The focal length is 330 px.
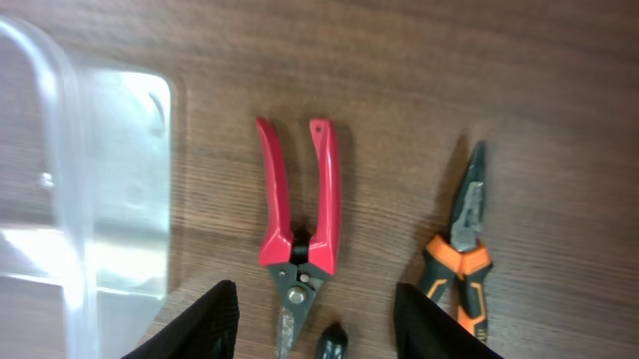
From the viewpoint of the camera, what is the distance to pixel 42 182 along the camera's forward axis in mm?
218

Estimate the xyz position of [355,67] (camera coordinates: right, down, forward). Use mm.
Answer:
(23, -65, 188)

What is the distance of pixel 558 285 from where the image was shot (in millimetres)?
216

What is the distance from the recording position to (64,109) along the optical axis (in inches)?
8.01

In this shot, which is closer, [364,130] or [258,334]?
[364,130]

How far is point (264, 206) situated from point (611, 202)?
0.718ft

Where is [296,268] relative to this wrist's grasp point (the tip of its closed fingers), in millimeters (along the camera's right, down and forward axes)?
(-13, 24, 116)

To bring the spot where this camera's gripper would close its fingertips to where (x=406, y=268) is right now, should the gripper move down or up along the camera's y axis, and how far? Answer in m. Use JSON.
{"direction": "down", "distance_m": 0.027}

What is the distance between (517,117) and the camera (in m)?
0.190

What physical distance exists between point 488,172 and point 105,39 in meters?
0.246

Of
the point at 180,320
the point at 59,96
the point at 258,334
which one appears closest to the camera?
the point at 180,320

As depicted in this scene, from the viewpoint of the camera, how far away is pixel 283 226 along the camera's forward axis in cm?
20.1

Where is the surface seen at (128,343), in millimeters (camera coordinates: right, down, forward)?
(-147, 129, 250)

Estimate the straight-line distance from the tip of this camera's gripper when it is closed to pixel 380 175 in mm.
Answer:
122

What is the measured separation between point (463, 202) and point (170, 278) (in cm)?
20.5

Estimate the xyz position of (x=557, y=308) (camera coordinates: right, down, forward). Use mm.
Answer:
(166, 90, 221)

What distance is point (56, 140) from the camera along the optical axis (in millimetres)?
209

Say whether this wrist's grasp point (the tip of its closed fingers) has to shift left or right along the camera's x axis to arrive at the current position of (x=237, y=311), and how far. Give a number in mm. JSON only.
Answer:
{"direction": "left", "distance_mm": 25}

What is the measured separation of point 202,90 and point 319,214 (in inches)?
4.10

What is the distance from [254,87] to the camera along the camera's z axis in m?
0.194

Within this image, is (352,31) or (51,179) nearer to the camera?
(352,31)

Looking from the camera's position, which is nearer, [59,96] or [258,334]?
[59,96]

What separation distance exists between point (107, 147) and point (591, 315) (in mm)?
345

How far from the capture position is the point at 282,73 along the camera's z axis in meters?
0.191

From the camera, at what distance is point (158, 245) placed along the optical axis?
0.226 m

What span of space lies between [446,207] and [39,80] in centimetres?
26.8

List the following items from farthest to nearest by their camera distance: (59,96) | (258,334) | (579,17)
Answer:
(258,334) > (59,96) > (579,17)
